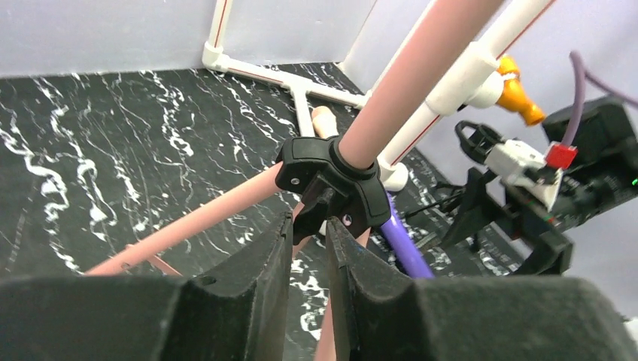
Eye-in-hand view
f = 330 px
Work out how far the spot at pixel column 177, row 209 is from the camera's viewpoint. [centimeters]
Roughly 42.7 cm.
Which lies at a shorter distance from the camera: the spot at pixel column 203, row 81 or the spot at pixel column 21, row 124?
The spot at pixel column 21, row 124.
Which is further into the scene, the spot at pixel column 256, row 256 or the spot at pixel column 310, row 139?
The spot at pixel column 310, row 139.
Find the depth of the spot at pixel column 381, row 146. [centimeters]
Roughly 14.6 cm.
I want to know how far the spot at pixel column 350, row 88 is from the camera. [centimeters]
Roughly 86.6 cm.
